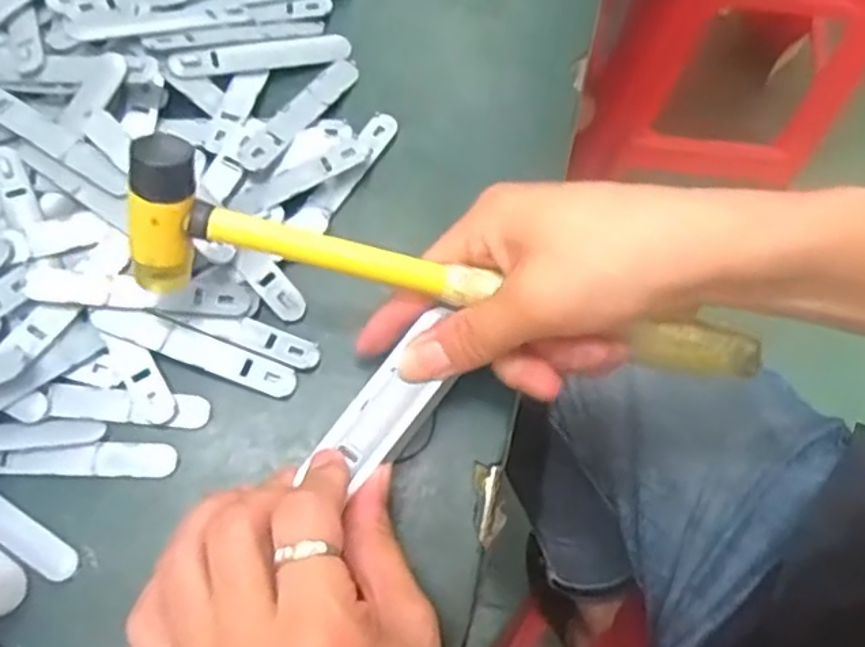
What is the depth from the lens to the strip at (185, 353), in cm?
35.4
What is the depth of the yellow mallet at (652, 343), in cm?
31.4
